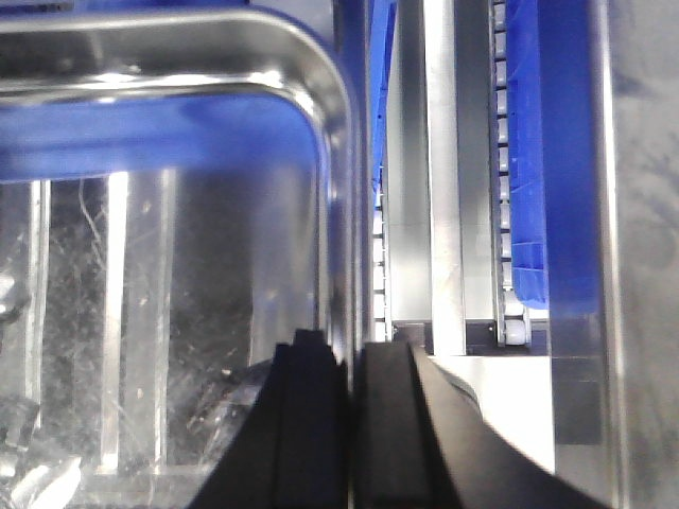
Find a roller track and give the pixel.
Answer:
[499,159]

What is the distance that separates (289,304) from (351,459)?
0.086 metres

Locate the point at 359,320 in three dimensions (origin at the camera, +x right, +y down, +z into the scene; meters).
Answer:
(0.005, 0.022, 0.139)

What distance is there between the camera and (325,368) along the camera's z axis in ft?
0.341

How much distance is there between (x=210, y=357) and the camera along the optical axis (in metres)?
0.174

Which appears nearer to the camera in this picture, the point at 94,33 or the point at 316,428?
the point at 316,428

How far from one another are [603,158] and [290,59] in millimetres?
89

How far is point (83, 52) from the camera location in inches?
6.17

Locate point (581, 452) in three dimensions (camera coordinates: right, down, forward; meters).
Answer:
(0.061, 0.055, 0.134)

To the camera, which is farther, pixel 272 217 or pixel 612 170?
pixel 272 217

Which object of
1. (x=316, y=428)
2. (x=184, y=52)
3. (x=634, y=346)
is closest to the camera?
(x=316, y=428)

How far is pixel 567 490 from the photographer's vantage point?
0.217ft

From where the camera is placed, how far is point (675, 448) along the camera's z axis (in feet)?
0.389

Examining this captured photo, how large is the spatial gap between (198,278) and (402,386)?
9.8 cm

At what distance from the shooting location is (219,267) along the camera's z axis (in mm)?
174

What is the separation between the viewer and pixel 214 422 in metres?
0.173

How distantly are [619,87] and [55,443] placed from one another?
197mm

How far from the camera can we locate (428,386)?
0.321 feet
